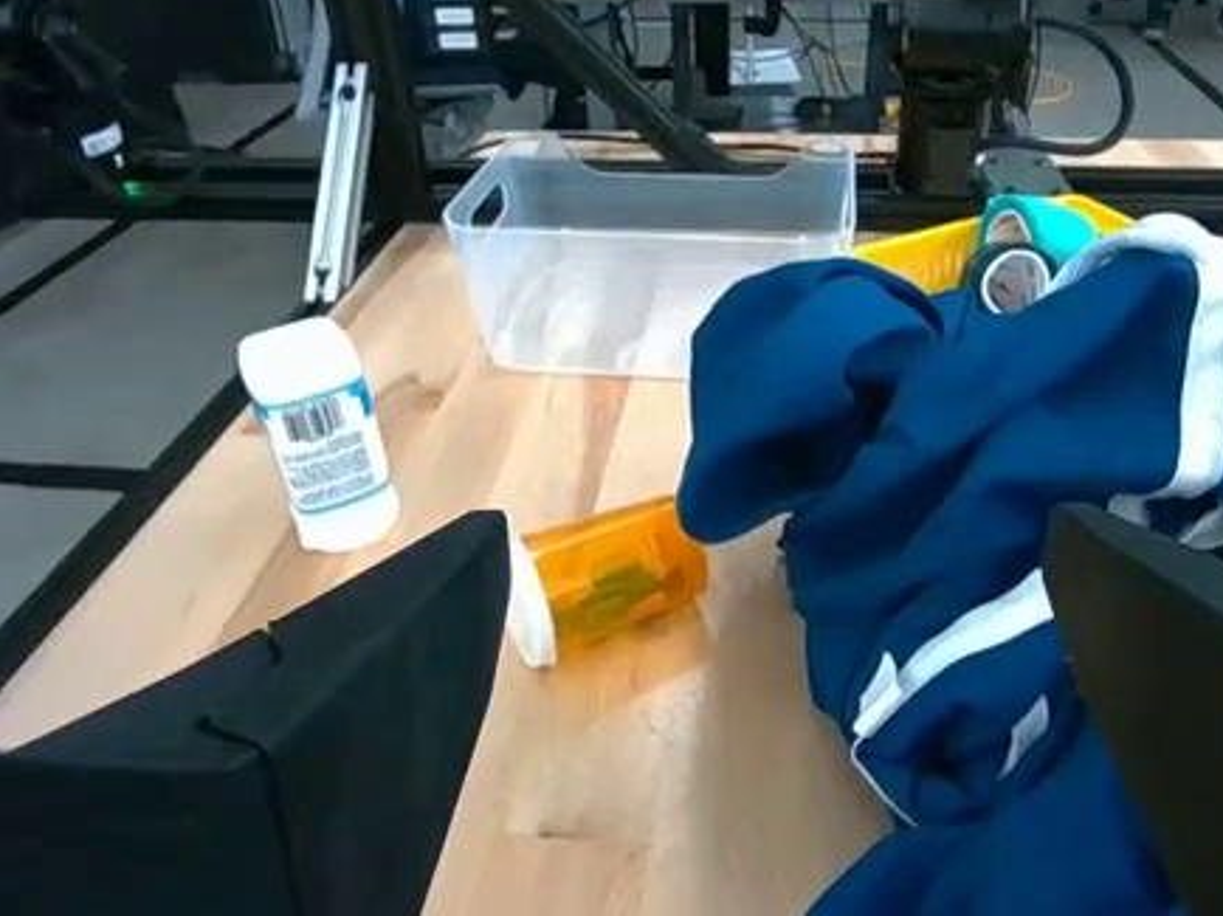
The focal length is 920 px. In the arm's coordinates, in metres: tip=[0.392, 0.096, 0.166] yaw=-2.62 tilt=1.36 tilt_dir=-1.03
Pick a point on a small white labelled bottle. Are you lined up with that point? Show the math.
Small white labelled bottle: pixel (297, 356)
Where the gripper would land if lowered straight down: below the image
Error right in the image ≈ -0.170 m
Error up in the image ≈ 0.204 m
Image right, in the arm's axes = (cos(yaw), sin(yaw)) = (cos(-2.62), sin(-2.62)) = (-0.867, -0.498)
Image up, in the arm's axes = (-sin(yaw), cos(yaw)) = (0.498, -0.867)
Move = error right × image right + error up × image up = -0.170 × (-0.867, -0.498) + 0.204 × (0.498, -0.867) = (0.249, -0.092) m
Goal = tip + move = (0.392, 0.096) + (0.249, -0.092) = (0.641, 0.004) m
Length of the move = √(0.249² + (-0.092)²) = 0.265 m
Lined up (within 0.02 m)? 0.265 ≥ 0.02, so no
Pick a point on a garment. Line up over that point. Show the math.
Garment: pixel (908, 421)
Where the gripper would land if lowered straight down: below the image
Error right in the image ≈ 0.031 m
Error up in the image ≈ 0.100 m
Image right, in the arm's axes = (cos(yaw), sin(yaw)) = (cos(-2.62), sin(-2.62)) = (-0.867, -0.498)
Image up, in the arm's axes = (-sin(yaw), cos(yaw)) = (0.498, -0.867)
Move = error right × image right + error up × image up = 0.031 × (-0.867, -0.498) + 0.100 × (0.498, -0.867) = (0.023, -0.102) m
Goal = tip + move = (0.392, 0.096) + (0.023, -0.102) = (0.415, -0.006) m
Length of the move = √(0.023² + (-0.102)²) = 0.105 m
Lined up already (within 0.02 m)? 0.105 ≥ 0.02, so no
